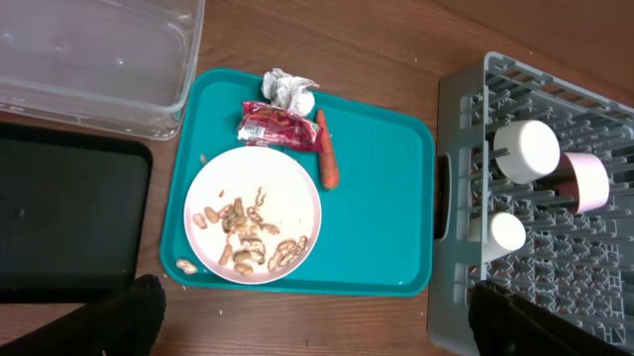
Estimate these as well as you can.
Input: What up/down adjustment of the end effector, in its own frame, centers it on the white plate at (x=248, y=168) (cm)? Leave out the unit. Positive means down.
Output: 11.4
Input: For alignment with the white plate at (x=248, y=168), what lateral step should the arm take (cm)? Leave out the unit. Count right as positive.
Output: -9.9
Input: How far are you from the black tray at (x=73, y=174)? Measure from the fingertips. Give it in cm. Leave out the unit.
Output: 42.1
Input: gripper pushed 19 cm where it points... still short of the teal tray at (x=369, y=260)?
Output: Yes
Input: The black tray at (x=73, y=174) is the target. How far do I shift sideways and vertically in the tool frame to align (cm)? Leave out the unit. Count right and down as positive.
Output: (-29.9, 9.4)
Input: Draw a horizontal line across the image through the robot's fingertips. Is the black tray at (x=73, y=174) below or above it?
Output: Above
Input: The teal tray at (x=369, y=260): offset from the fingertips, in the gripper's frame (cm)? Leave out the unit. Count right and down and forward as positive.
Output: (8.0, 26.8, 33.0)
